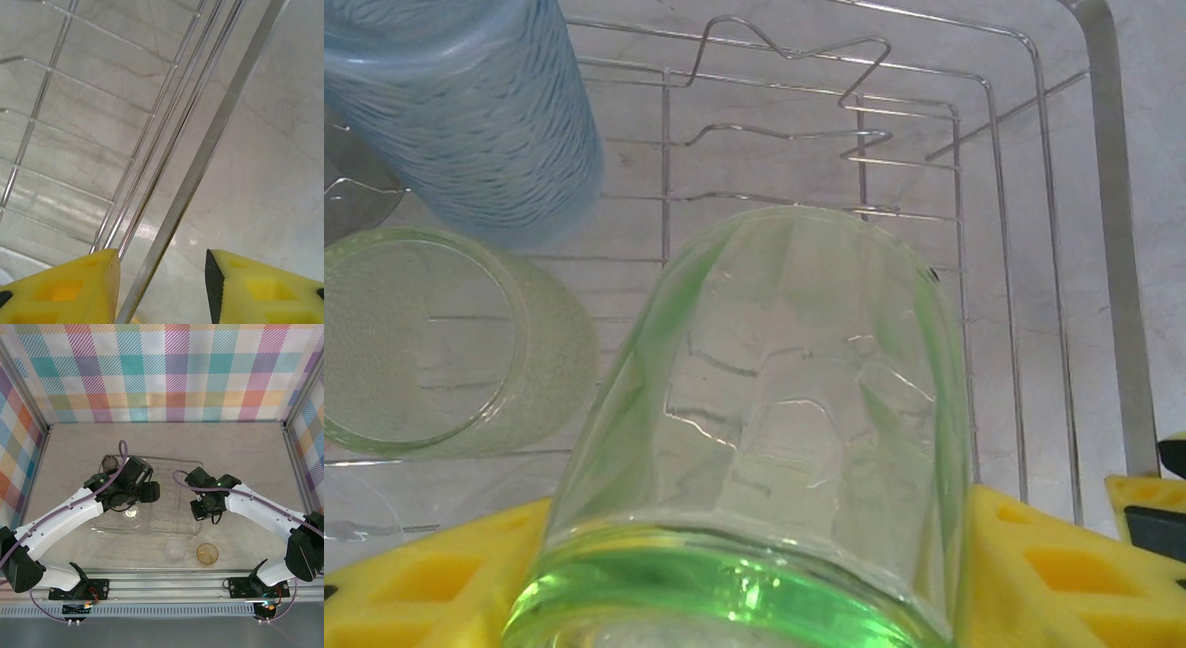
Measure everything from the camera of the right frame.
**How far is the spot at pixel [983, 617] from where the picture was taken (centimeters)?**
I'd estimate 7.5 cm.

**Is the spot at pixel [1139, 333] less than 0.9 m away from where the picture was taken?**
yes

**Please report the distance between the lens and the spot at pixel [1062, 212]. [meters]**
Roughly 0.357 m from the viewpoint.

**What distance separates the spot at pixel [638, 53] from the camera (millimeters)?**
Close to 295 mm.

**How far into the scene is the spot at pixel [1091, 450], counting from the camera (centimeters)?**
34.2 cm from the camera.

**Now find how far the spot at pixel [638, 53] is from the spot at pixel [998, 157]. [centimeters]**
I get 23.6 cm.

